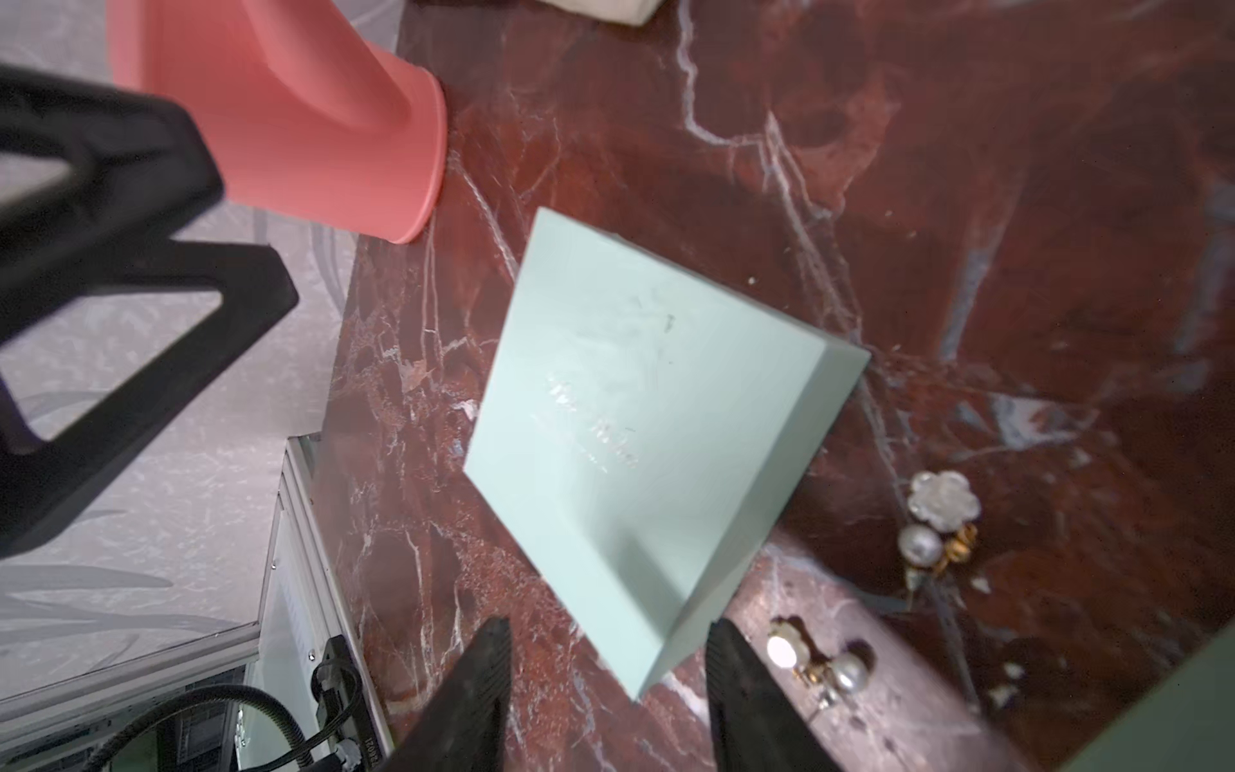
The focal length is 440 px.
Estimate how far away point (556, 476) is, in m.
0.126
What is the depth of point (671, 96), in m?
0.143
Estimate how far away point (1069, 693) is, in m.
0.082
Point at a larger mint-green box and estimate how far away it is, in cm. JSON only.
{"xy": [666, 397], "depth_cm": 10.1}
